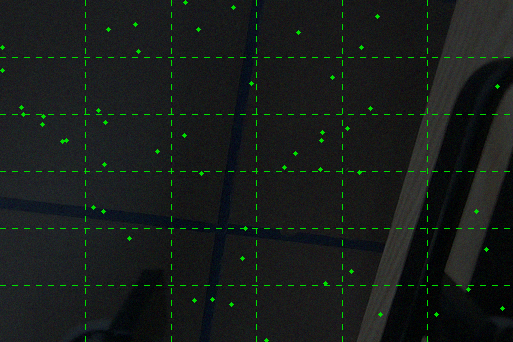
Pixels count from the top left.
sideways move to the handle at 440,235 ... right 4.2 centimetres
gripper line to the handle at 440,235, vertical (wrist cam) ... up 2.9 centimetres
